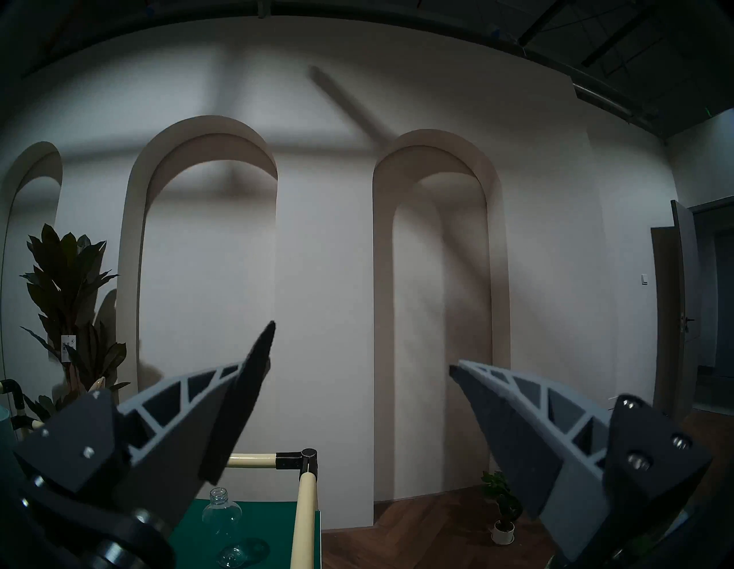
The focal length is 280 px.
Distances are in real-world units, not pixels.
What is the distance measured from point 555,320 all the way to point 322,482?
5.290 ft

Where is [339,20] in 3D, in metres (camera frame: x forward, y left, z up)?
(1.531, 0.152, 1.697)

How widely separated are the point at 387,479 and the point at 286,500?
0.596 meters

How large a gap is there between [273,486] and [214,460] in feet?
5.449

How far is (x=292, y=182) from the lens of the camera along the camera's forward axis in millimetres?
1412

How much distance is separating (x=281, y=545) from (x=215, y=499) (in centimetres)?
15.8

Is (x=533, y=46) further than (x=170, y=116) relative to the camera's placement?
Yes

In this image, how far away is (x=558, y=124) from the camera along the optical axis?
1.749 metres

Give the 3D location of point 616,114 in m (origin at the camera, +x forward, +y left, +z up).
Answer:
(2.206, -2.577, 1.725)

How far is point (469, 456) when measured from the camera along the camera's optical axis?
64.83 inches

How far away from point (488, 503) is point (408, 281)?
1.417 metres

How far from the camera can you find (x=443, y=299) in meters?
1.697

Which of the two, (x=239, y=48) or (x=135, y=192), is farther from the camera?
(x=239, y=48)

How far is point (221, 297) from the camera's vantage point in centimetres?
149.1

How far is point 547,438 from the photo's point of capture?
0.205 ft

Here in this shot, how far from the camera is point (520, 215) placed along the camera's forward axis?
1.615 meters

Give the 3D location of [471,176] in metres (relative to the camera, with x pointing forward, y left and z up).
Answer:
(1.796, -0.721, 0.720)

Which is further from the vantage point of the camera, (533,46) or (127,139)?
(533,46)

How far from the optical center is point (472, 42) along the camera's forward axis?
1.696 m

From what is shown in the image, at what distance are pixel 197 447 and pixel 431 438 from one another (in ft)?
6.047

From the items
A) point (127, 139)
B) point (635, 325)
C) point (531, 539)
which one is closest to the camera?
point (531, 539)

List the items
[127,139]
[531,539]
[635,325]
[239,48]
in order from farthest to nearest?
[635,325] > [239,48] > [127,139] > [531,539]

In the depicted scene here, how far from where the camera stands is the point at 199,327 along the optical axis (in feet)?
4.798
